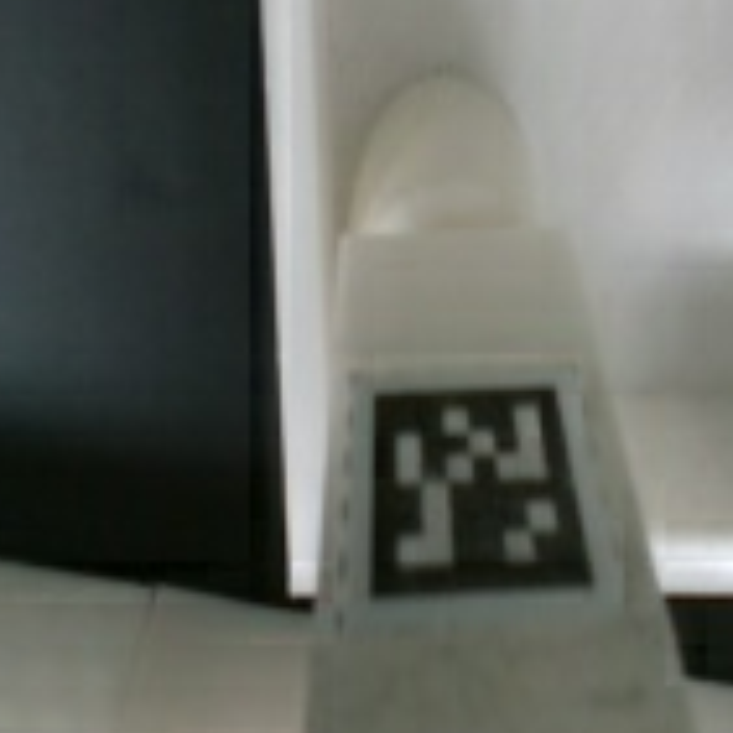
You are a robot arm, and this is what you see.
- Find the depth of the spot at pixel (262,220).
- 15.1 cm
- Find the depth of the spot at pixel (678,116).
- 14.1 cm
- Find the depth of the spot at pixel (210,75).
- 14.3 cm
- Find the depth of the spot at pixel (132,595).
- 17.5 cm
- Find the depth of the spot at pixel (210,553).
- 17.3 cm
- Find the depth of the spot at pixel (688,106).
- 14.0 cm
